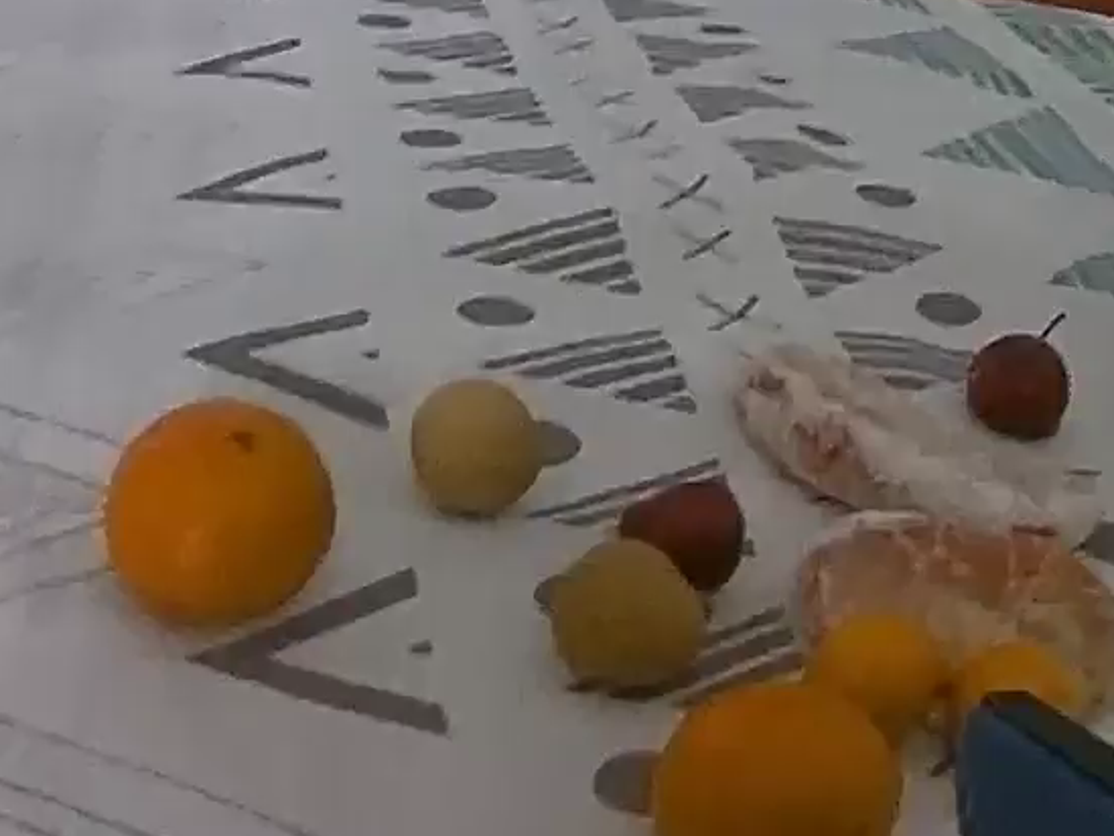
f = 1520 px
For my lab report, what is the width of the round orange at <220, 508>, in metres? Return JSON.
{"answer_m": 0.041}
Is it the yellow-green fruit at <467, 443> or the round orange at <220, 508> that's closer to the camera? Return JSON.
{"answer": "round orange"}
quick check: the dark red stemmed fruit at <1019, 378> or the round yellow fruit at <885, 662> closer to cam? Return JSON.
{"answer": "round yellow fruit"}
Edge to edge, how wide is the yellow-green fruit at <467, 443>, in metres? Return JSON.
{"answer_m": 0.026}
